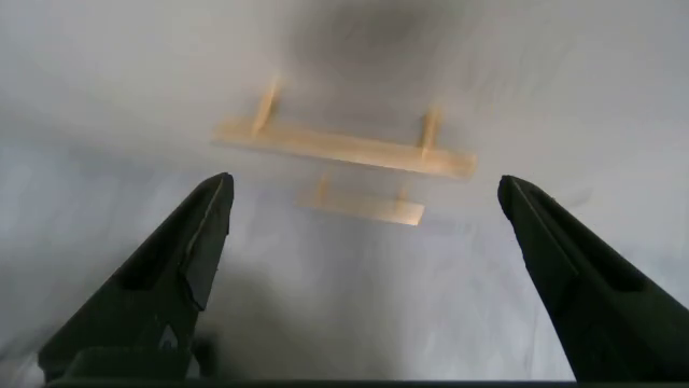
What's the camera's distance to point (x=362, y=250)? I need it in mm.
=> 574
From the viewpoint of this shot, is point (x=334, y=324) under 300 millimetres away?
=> No
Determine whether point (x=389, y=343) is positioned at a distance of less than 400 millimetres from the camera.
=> No
